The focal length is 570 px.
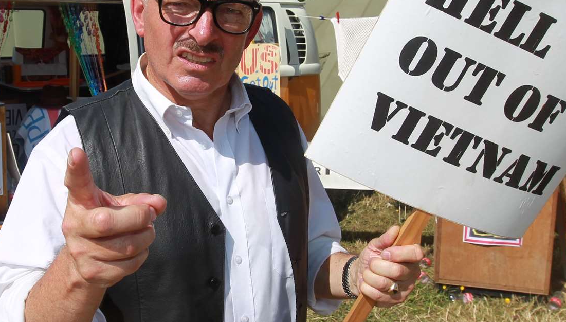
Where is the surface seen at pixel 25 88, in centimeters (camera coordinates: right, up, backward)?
(-275, 77, -577)

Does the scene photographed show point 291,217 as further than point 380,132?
Yes

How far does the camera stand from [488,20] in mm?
1199

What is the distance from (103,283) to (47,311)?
17 cm

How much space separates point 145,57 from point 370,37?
23.9 inches

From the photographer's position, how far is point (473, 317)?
426 cm

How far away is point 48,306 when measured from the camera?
3.25 feet

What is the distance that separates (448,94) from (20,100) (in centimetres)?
526

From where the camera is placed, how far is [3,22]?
4.36 m

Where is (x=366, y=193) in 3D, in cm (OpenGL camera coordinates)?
(99, -38, -715)

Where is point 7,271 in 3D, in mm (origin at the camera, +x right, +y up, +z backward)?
(-565, -228, -1123)

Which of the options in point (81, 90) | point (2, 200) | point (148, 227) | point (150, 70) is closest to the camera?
point (148, 227)

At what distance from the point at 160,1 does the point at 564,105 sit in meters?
0.90

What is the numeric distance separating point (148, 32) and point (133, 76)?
0.51 ft

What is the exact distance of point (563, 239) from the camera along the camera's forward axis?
4782 millimetres

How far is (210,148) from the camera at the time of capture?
4.65 feet

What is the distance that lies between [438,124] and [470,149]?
9 cm

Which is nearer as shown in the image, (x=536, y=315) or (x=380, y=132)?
(x=380, y=132)

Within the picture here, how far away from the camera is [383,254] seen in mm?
1304

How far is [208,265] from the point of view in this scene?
129 centimetres

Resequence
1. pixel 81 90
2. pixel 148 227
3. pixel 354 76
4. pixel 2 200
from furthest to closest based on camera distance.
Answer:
pixel 81 90 → pixel 2 200 → pixel 354 76 → pixel 148 227

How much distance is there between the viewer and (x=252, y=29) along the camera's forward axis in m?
1.46
